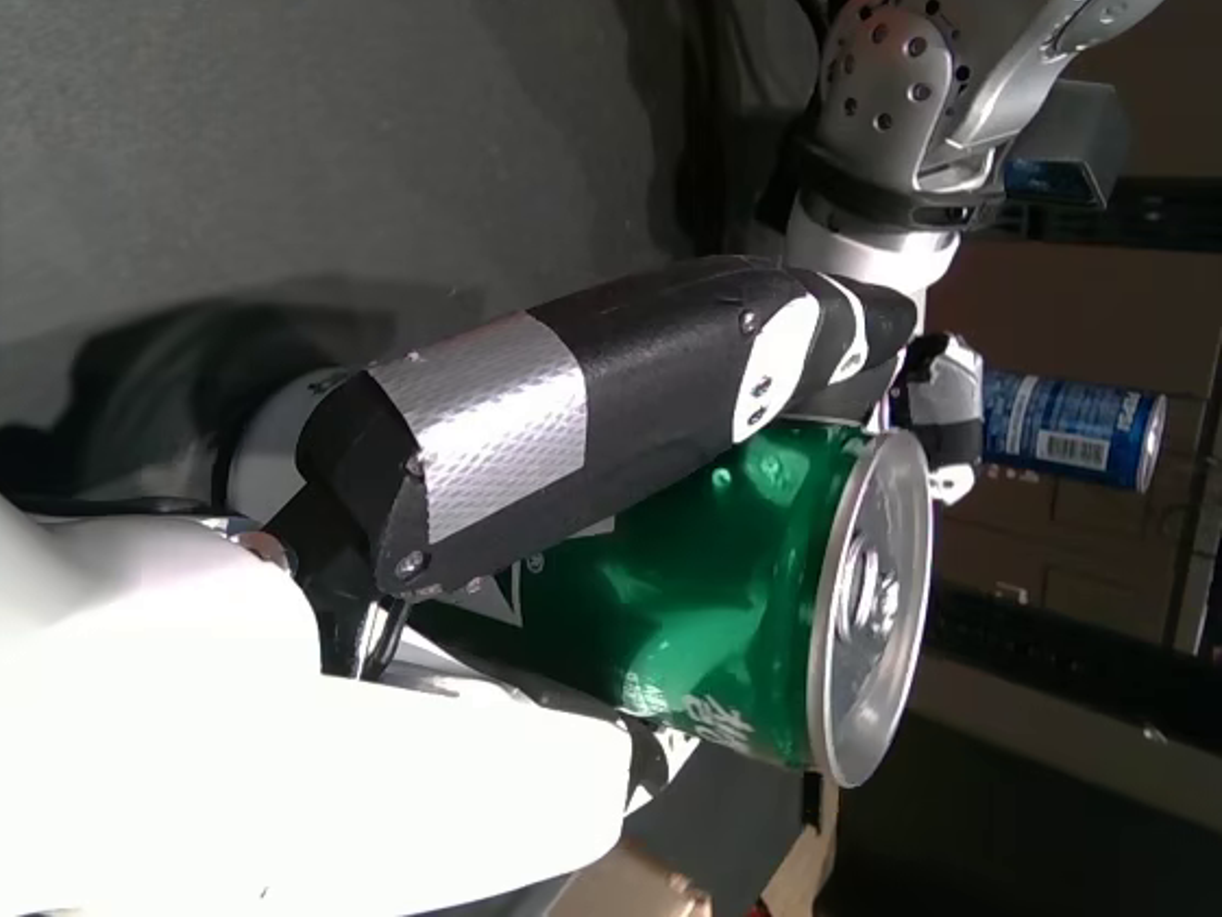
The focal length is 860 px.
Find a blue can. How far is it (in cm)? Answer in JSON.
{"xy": [1070, 430], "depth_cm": 43.2}
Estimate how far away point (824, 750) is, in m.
0.122
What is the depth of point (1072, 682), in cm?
53.6
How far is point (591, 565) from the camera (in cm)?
12.9
